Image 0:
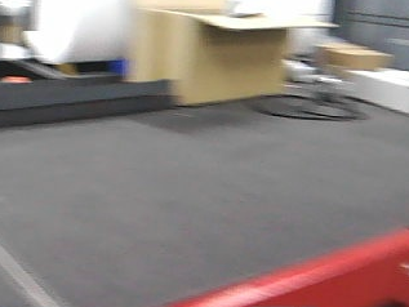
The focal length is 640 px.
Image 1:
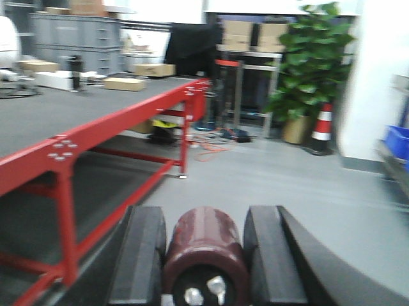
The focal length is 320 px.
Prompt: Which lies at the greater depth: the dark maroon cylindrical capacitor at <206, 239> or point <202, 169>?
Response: point <202, 169>

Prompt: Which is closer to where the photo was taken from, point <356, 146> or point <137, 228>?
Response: point <137, 228>

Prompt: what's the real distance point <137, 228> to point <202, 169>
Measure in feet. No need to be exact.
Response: 9ft

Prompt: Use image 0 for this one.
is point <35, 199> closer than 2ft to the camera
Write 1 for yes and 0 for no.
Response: 0

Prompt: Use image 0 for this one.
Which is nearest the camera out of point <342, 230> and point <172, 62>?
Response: point <342, 230>

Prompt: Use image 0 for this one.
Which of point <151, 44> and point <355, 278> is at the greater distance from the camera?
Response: point <151, 44>

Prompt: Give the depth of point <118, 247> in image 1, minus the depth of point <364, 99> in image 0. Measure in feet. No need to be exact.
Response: -7ft

